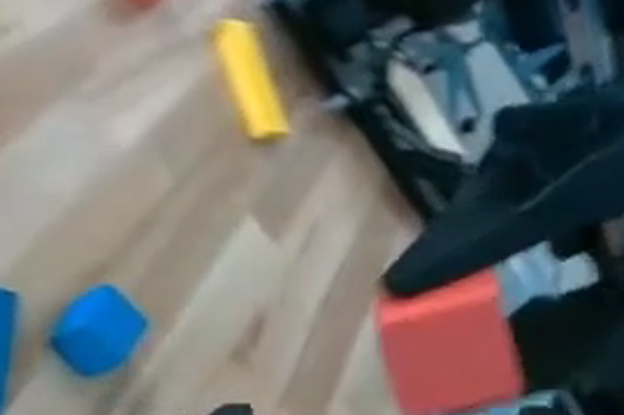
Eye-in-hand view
If the rule is 'grab the red-orange cube near (451, 355) unless it is farther from the camera than the blue cube near (100, 330)', should the red-orange cube near (451, 355) be grabbed?
Answer: yes
Would the centre of the photo get closer to the blue cube near (100, 330) if the blue cube near (100, 330) were nudged slightly leftward?
Answer: no
The red-orange cube near (451, 355) would vanish from the frame earliest under a pan in which direction, right or left?
Answer: left
If I tell you to grab whichever is farther left in the image, which do you take, the blue cube near (100, 330) or the red-orange cube near (451, 355)?
Answer: the blue cube
